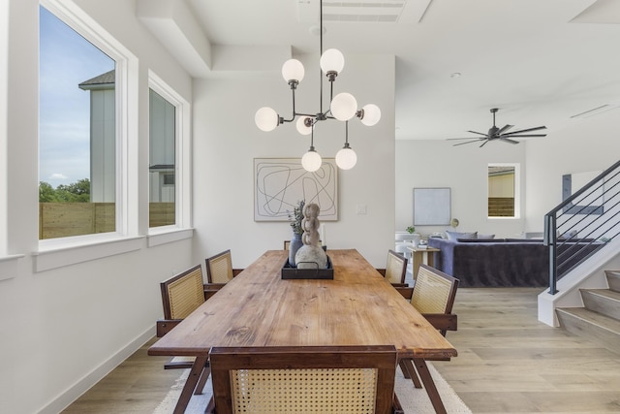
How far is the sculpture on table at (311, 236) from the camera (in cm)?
184.8
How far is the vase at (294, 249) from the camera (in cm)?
203.3
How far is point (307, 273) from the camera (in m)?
1.831
